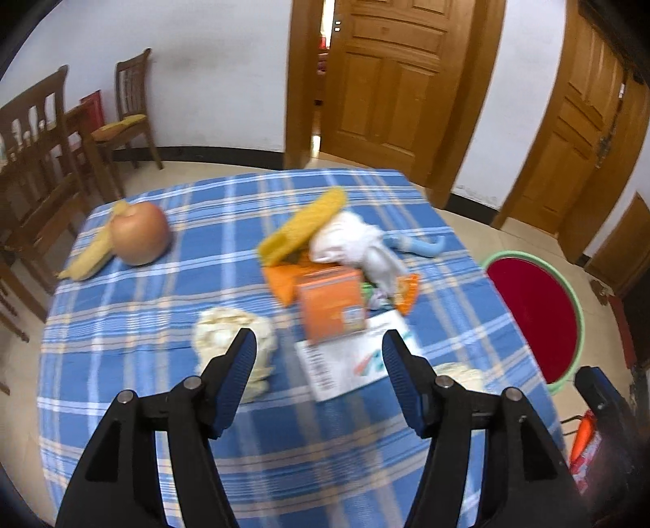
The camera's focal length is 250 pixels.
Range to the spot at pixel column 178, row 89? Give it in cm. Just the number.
106
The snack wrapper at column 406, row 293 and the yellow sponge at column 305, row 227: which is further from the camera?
snack wrapper
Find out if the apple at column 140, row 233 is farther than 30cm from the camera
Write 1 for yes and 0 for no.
0
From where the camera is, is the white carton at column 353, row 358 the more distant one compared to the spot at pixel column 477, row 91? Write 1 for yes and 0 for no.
0
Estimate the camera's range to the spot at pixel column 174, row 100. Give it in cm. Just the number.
113
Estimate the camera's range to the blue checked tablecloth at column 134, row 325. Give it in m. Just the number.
0.19
